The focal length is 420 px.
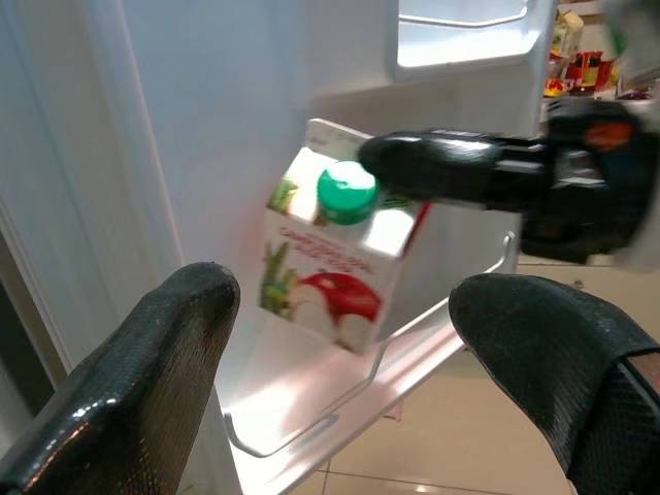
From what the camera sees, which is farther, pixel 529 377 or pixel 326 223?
pixel 326 223

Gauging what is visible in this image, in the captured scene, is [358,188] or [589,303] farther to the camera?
[358,188]

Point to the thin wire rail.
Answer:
(361, 388)

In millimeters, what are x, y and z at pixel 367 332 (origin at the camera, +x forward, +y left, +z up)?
(218, -16, -43)

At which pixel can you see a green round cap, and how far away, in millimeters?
[347, 194], 193 millimeters

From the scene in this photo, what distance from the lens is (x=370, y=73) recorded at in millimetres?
231

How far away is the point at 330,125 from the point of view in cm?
20.3

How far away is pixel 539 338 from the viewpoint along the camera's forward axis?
0.248 ft

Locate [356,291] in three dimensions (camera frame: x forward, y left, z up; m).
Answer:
(0.209, -0.010, -0.021)

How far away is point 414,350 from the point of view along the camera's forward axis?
31.9 centimetres

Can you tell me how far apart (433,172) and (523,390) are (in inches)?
4.33

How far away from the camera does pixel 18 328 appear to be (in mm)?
206

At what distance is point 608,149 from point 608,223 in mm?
26

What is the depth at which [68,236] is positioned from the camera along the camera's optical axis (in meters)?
0.18

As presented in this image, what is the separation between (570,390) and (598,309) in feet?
0.04

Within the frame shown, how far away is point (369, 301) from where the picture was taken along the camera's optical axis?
0.21 m

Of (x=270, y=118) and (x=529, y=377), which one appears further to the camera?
(x=270, y=118)

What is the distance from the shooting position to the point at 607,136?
0.475 feet

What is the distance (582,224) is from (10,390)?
28.1 centimetres
